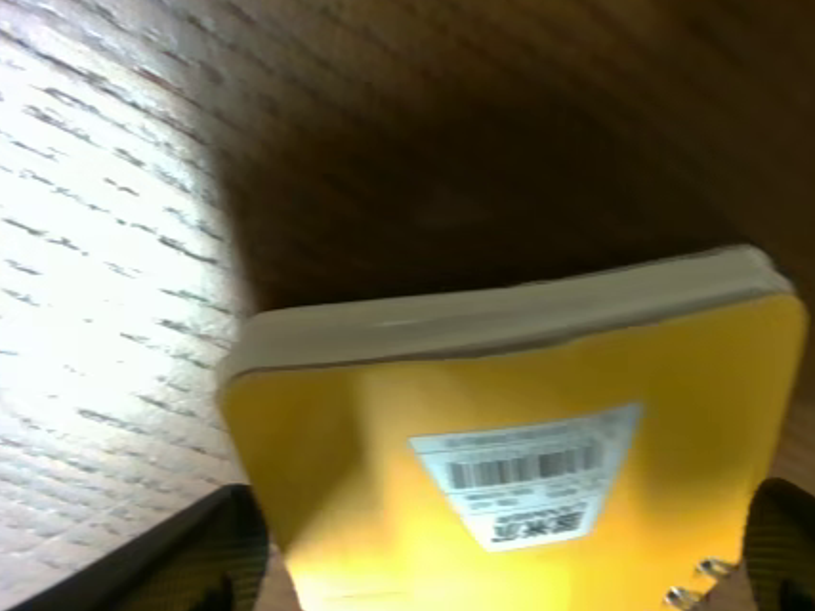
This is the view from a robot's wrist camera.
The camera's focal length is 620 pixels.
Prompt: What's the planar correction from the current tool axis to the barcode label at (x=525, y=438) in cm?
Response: Right: 0.4 centimeters / up: 2.0 centimeters.

